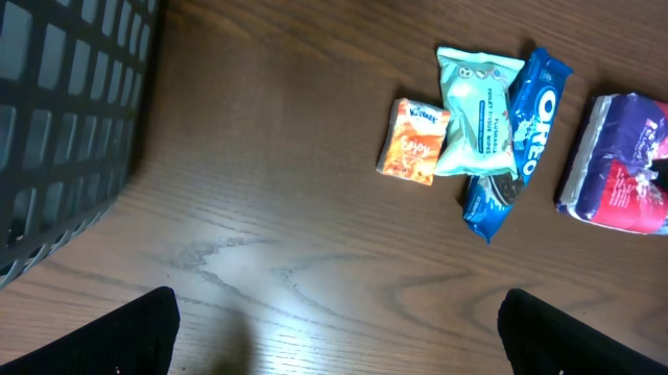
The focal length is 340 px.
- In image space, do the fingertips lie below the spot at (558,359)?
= No.
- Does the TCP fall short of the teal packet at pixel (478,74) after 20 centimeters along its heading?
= Yes.
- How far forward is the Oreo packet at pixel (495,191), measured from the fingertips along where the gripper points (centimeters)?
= 22.8
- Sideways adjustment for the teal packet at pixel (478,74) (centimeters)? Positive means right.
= 13.0
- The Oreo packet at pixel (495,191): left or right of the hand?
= right
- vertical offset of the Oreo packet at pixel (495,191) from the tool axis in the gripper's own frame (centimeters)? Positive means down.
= 7.7
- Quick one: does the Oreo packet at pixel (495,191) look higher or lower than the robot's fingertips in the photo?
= Higher.
